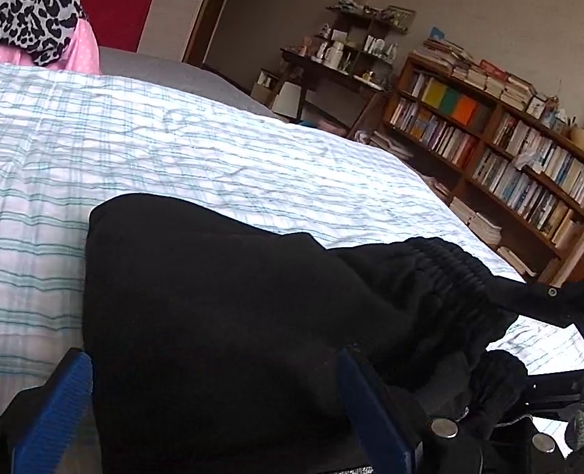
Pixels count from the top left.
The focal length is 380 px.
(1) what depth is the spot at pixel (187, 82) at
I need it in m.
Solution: About 1.91 m
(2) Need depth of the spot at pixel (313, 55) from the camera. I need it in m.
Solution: About 3.14 m
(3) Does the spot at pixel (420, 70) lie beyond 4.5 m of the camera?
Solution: No
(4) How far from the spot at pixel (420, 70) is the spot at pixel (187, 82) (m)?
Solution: About 1.67 m
